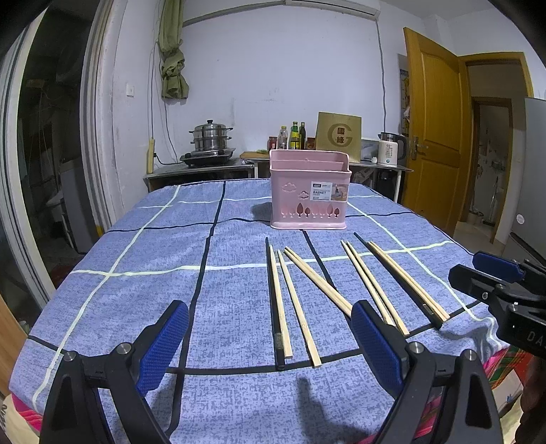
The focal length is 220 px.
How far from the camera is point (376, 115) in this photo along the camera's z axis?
1.583 metres

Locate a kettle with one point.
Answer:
(390, 149)

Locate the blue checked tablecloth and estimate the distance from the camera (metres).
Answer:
(131, 277), 0.256 metres

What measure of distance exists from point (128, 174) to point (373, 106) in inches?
75.50

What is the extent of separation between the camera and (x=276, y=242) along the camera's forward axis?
0.351 metres

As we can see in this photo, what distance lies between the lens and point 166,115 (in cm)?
151.8

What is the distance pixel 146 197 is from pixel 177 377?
622mm

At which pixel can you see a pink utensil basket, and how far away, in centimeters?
(308, 191), 37.9 centimeters

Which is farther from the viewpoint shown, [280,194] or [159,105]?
[159,105]

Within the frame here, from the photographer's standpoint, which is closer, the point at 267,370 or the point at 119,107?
the point at 267,370

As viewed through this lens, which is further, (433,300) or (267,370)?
(433,300)

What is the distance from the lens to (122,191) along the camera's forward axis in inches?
40.29

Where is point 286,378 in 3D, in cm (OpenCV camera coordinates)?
(1.1, 12.4, 14.1)

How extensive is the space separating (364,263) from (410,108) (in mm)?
1606

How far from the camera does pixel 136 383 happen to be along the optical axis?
0.045 meters

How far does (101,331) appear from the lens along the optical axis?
0.523ft

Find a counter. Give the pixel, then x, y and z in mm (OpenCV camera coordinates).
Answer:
(202, 168), at (-427, -329, 1254)

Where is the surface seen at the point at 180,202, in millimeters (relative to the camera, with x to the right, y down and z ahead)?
(-250, -56, 555)

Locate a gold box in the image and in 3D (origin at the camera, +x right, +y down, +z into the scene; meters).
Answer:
[339, 135], at (0.411, -0.547, 1.240)

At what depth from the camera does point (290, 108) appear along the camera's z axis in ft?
5.181

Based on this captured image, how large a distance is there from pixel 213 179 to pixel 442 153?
1.828m

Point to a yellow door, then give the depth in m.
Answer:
[436,142], 1.298 m

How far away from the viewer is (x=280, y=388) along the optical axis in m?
0.132
